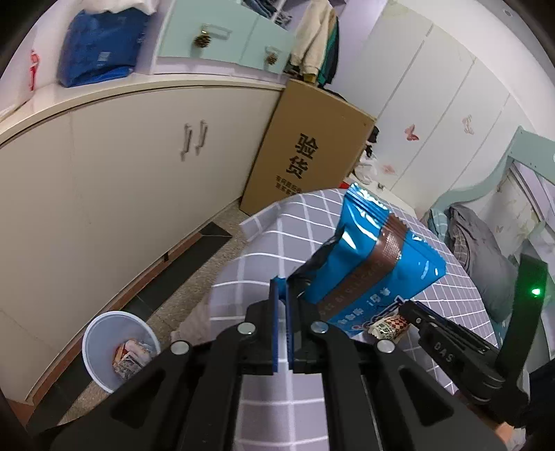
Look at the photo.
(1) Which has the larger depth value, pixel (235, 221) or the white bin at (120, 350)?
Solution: pixel (235, 221)
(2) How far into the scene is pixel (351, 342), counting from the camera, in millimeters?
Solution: around 67 mm
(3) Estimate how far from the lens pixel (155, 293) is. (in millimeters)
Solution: around 779 mm
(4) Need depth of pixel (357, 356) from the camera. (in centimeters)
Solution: around 5.9 cm
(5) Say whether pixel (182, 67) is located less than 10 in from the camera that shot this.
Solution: no
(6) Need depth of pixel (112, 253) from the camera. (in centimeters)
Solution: around 52.5 cm
